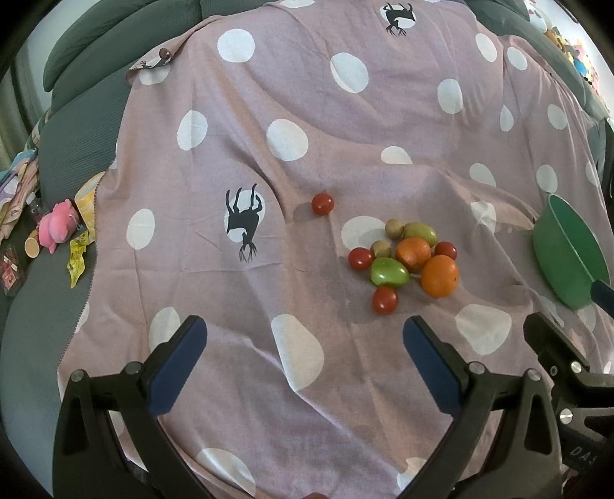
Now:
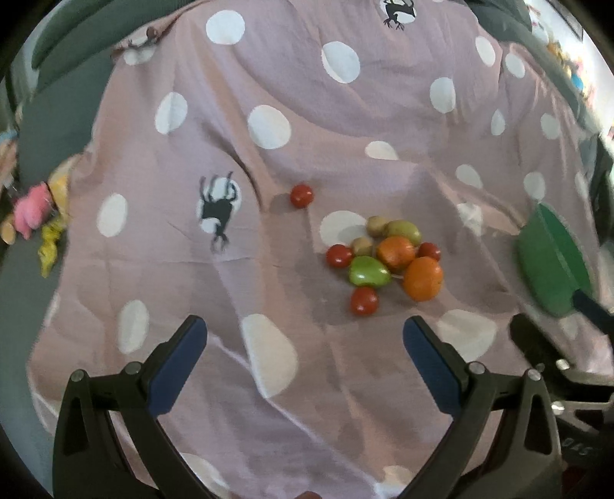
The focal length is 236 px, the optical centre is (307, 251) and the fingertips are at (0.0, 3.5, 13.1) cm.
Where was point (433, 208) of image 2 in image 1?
[447, 208]
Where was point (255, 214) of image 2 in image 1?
[280, 223]
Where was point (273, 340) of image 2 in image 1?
[300, 339]
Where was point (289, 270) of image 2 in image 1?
[315, 275]
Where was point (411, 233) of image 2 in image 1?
[427, 234]
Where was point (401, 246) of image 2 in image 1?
[417, 246]
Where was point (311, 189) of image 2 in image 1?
[331, 197]
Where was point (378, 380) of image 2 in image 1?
[400, 373]
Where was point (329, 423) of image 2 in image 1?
[354, 414]
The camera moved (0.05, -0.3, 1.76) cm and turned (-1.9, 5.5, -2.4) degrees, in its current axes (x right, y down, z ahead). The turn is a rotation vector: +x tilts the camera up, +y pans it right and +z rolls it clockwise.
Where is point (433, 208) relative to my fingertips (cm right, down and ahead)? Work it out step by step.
In image 1: (447, 208)
Lens distortion: too large to triangulate
Depth by eye ≈ 30.3 cm
Right of the camera ≈ 18.2 cm
Down from the camera ≈ -6.2 cm
Offset = (right, down, depth) − fingertips = (18.2, -6.2, 30.3) − (0.0, 3.5, 13.1) = (18.2, -9.7, 17.2) cm
If I closed now, would that point be between the fingertips? no
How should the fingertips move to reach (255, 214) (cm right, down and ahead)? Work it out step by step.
In image 1: (280, 223)
Lens distortion: small
Corrected for the turn = (280, 223) rotated by (1.9, -5.5, 2.4) degrees = (258, 213)
Parallax in x = 258 − 255 = 3 px, too small to triangulate
Depth by eye ≈ 25.5 cm
Right of the camera = (x − centre x) × depth ÷ focal length = (255 − 307) × 25.5 ÷ 236 = -5.6 cm
Down from the camera = (y − centre y) × depth ÷ focal length = (214 − 251) × 25.5 ÷ 236 = -4.0 cm
Offset = (right, down, depth) − fingertips = (-5.6, -4.0, 25.5) − (0.0, 3.5, 13.1) = (-5.6, -7.5, 12.4) cm
If I closed now, would that point be between the fingertips? no
